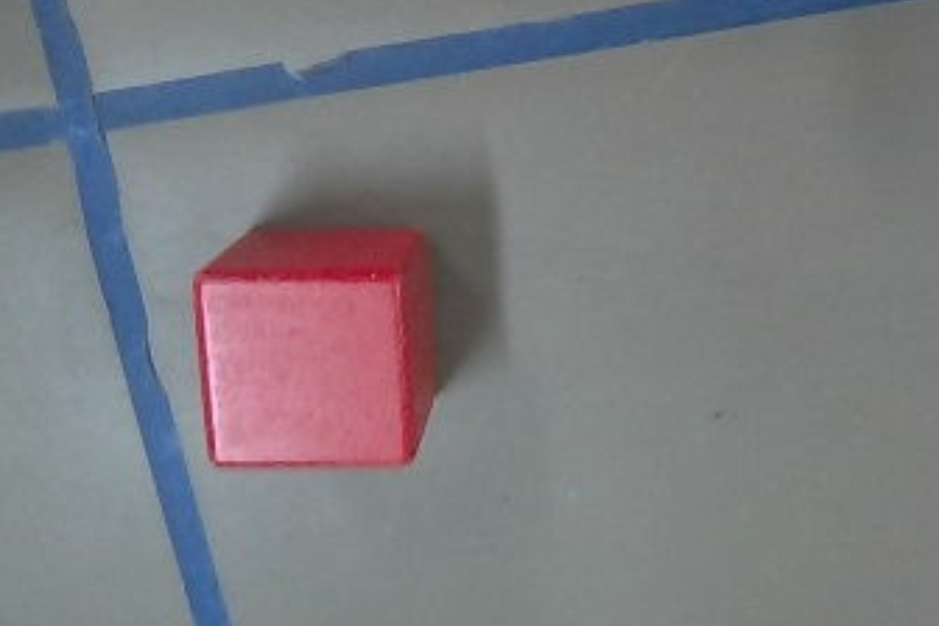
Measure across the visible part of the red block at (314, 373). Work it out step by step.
Real size ≈ 6.0 cm
Endpoints: (314, 233), (314, 465)
Size in pixels = 465 − 233 = 232 px
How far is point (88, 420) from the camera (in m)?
0.362
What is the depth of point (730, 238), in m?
0.350
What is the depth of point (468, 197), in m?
0.347
